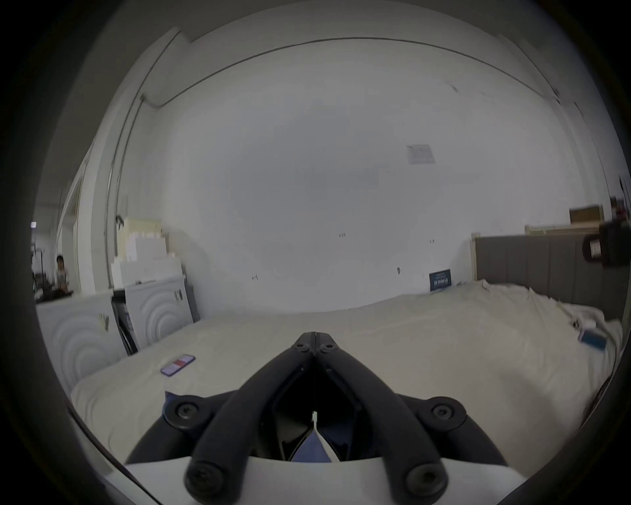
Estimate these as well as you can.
Using depth, how far is point (375, 296) from point (342, 237)?

Roughly 44.4 cm.

ok so point (402, 285) and point (274, 349), which one is further away from the camera in this shot

It would be point (402, 285).

For this image, determine the depth of point (342, 237).

It's roughly 118.9 cm from the lens.

What's the straight distance from point (338, 218) over to point (402, 285)?

They're about 61.8 cm apart.

Work out how far point (332, 218) is from point (309, 272).

That's roughly 38.4 cm.

